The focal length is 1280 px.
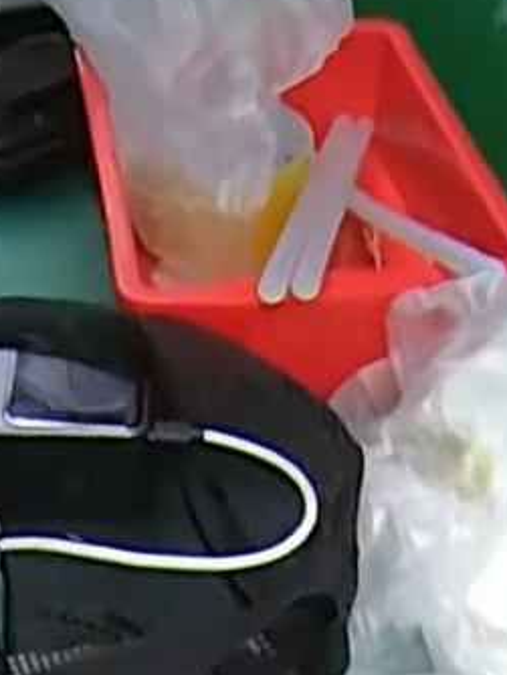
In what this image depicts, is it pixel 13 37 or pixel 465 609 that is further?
pixel 13 37

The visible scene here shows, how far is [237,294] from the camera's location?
520mm

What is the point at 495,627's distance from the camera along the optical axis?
1.471 feet

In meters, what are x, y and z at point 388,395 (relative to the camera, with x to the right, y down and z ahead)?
(0.055, 0.024, 0.531)

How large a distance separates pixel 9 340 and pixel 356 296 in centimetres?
14.6

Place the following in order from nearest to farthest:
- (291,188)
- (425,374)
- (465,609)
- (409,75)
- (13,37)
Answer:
(465,609) < (425,374) < (291,188) < (409,75) < (13,37)

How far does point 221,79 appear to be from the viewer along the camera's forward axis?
1.912ft

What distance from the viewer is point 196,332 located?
1.739 ft

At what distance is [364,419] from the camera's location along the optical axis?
539 mm

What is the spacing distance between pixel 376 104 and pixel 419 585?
395mm

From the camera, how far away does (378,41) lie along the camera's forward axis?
71.4 centimetres

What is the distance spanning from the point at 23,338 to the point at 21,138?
0.283 m

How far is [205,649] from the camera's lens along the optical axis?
0.438 m

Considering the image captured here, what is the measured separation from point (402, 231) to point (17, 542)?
261 millimetres

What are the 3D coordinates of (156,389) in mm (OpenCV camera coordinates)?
(-41, 22, 535)

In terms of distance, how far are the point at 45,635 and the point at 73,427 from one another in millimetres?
80

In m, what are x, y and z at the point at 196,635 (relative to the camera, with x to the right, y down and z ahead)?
(-0.019, 0.104, 0.439)

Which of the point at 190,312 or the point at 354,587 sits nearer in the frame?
the point at 354,587

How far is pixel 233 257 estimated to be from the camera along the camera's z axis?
0.598 m

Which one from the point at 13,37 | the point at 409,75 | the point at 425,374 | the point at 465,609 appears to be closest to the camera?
the point at 465,609

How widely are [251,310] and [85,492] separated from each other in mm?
101

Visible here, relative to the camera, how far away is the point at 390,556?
0.445 metres
